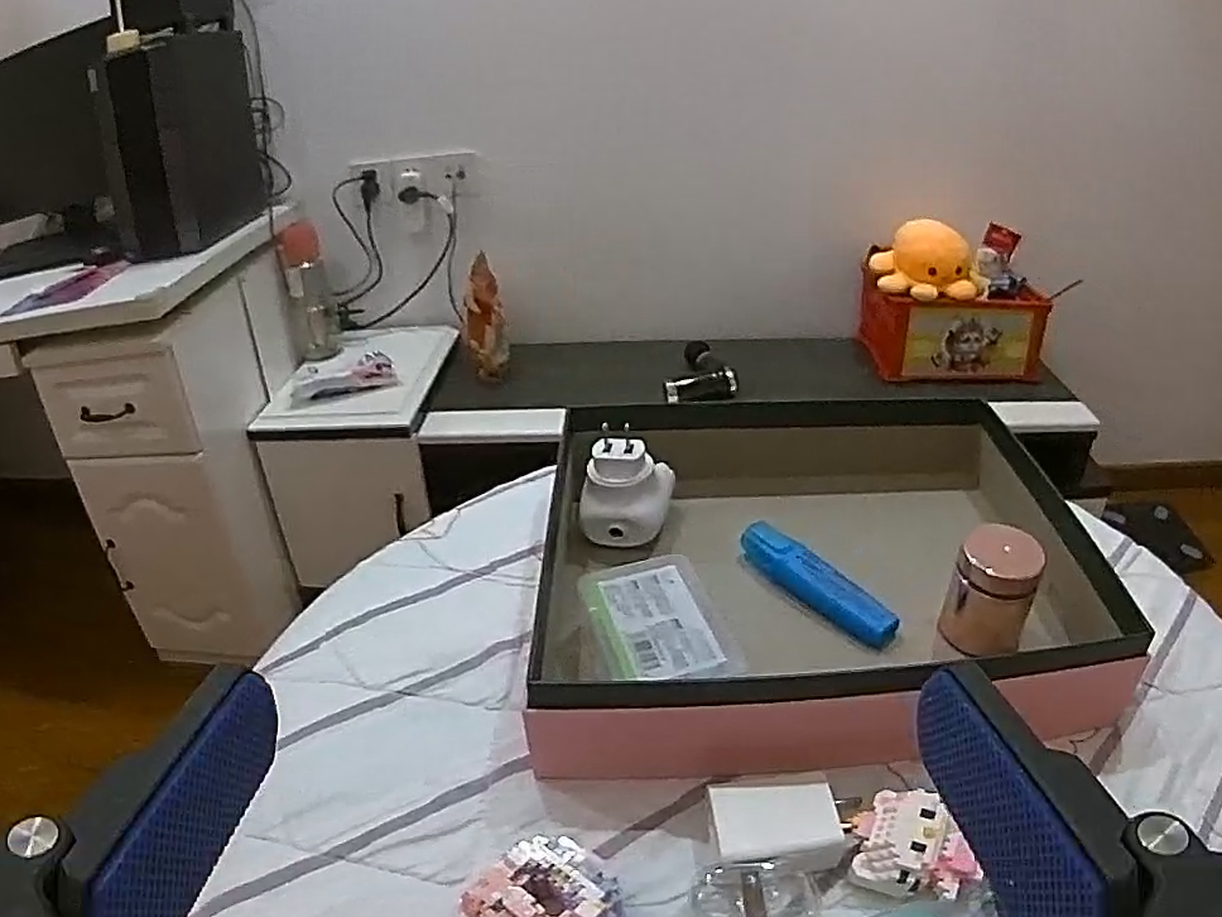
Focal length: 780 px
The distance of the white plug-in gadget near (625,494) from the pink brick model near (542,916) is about 24 centimeters.
